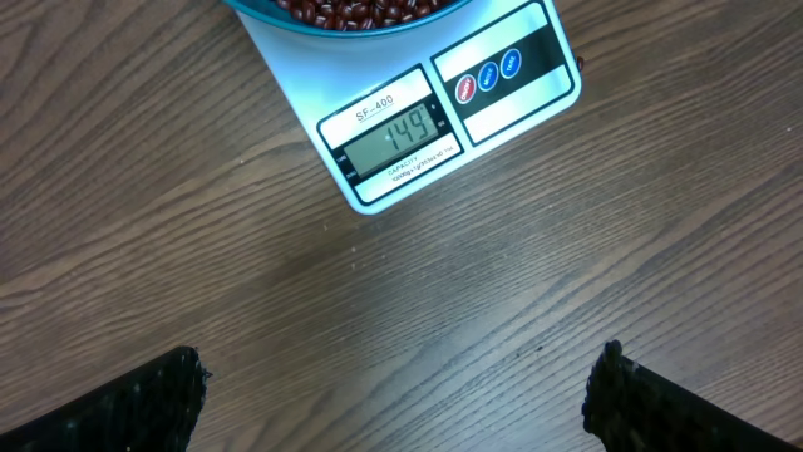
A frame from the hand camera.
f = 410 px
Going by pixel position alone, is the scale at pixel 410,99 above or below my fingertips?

Above.

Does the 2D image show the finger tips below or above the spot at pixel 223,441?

Above.

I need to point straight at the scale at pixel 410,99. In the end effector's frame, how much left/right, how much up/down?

Right 4 millimeters / up 36 millimeters.

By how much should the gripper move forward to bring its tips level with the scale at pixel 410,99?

167 millimeters.

